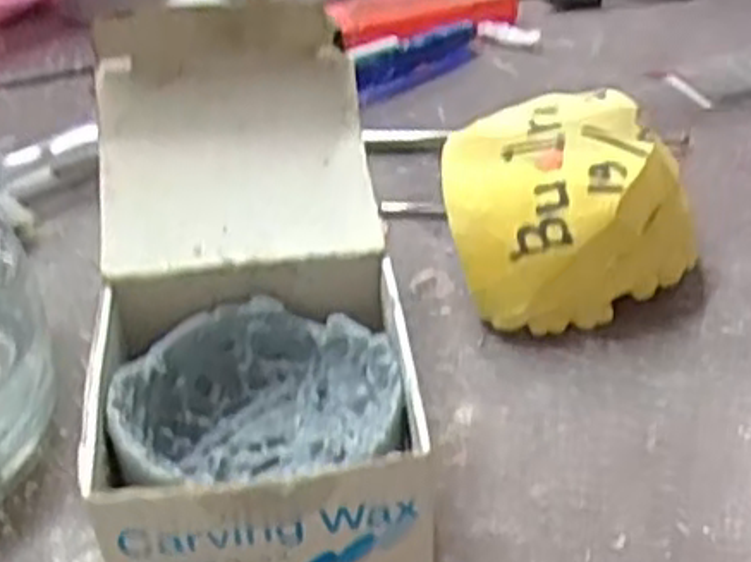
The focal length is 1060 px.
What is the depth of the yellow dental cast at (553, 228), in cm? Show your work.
Edges: (533, 97), (603, 326)
Real size: about 5.4 cm
Apparent size = sqrt((603 - 533)^2 + (326 - 97)^2) = 239 px
Distance = focal length * real size / apparent size = 1060 * 5.4 / 239 = 23.9 cm
